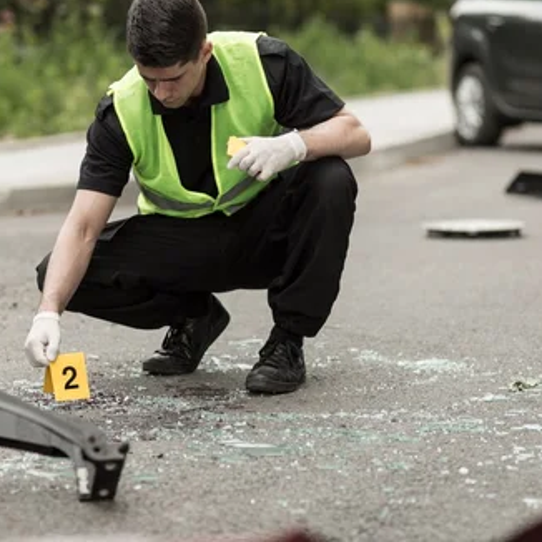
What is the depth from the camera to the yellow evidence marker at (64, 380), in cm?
550.0
